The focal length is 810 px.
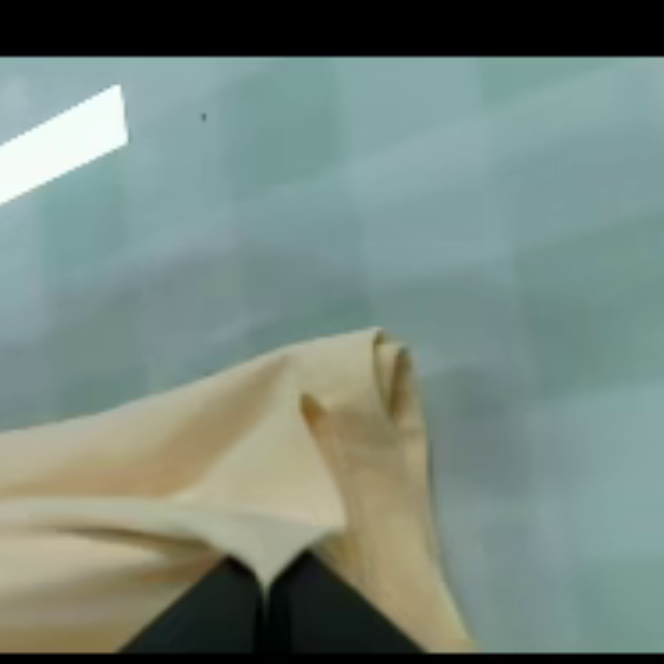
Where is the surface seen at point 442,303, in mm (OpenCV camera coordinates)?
(28, -7, 215)

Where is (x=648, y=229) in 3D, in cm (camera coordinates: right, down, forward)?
(7.2, -2.3, 19.8)

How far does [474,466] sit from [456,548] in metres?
0.021

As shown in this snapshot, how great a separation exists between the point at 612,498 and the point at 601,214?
0.067 m

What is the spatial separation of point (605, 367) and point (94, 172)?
0.173 m

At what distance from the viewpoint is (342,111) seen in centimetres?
23.6

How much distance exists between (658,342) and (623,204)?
0.111 ft

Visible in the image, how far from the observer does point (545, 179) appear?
210mm

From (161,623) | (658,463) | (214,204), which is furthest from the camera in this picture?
(214,204)

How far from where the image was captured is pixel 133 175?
0.265 metres

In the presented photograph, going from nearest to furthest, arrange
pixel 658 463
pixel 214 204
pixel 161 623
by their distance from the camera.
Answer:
pixel 161 623
pixel 658 463
pixel 214 204

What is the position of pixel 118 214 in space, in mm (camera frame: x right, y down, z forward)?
(-70, -38, 265)

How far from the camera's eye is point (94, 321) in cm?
26.2

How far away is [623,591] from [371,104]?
0.463 feet

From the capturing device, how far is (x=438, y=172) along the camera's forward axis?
22.2 centimetres

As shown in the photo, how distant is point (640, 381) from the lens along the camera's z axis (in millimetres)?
193

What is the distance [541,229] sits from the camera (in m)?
0.208

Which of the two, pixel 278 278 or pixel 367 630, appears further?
pixel 278 278

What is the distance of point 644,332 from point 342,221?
3.28 inches

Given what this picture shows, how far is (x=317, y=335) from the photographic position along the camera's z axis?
9.01 inches

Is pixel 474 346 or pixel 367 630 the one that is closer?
pixel 367 630

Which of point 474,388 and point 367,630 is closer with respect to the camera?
point 367,630

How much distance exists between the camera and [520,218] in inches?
8.29
